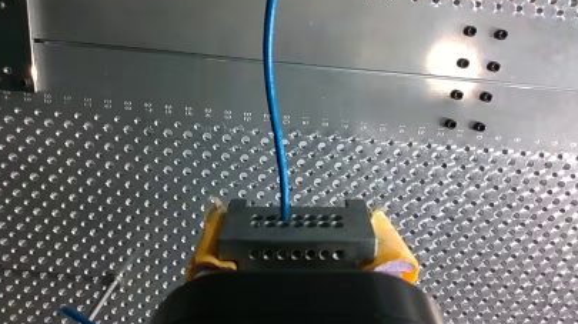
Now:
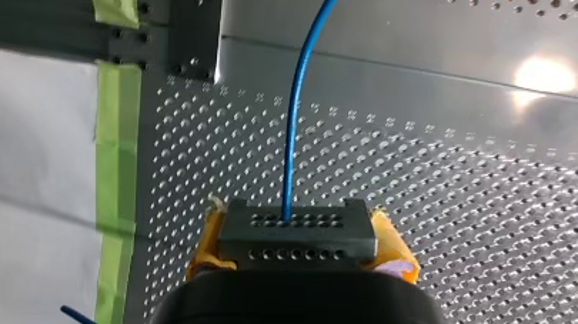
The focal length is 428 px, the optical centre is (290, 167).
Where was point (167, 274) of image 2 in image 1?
[25, 305]
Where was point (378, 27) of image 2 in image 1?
[200, 18]
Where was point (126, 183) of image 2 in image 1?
out of view
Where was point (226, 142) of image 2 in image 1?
[61, 153]
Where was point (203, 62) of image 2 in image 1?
[16, 69]
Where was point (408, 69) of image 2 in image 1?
[238, 58]
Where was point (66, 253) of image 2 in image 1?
out of view
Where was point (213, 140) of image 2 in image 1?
[46, 153]
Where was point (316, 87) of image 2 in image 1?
[147, 86]
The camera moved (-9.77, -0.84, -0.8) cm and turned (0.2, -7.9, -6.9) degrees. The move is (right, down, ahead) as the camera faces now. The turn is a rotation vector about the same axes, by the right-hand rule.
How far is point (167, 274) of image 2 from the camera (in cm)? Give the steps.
Match in image 1: (25, 305)
Lens distortion: small
With the camera's turn undone = (25, 305) rotated by (-0.2, 7.9, 6.9) degrees = (87, 269)
Parallax in x = 87 - 167 = -80 px
Pixels from centre = 87 - 290 = -203 px
Depth = (focal length · move right - pixels from centre · move ahead) / parallax = (428 · (-9.77) - (-203) · (-0.8)) / (-80) = (-4181.56 - 162.4) / (-80) = -4343.96 / (-80) = 54.3 cm
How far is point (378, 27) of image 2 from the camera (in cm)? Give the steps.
Match in image 1: (200, 18)
Lens distortion: small
With the camera's turn undone = (200, 18) rotated by (-0.2, 7.9, 6.9) degrees = (278, 16)
Parallax in x = 278 - 378 = -100 px
Pixels from centre = 278 - 290 = -12 px
Depth = (focal length · move right - pixels from centre · move ahead) / parallax = (428 · (-9.77) - (-12) · (-0.8)) / (-100) = (-4181.56 - 9.6) / (-100) = -4191.16 / (-100) = 41.9 cm
